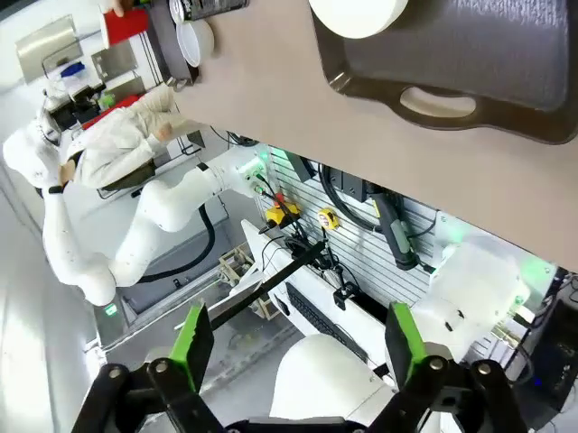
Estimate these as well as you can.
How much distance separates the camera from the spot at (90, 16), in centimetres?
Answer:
270.7 centimetres
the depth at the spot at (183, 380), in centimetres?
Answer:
8.7 centimetres
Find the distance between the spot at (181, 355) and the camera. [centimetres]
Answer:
9.9 centimetres
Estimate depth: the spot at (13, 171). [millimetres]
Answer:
2917 millimetres
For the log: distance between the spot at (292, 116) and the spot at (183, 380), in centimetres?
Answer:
48.8 centimetres
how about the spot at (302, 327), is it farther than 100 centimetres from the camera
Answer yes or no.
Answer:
Yes
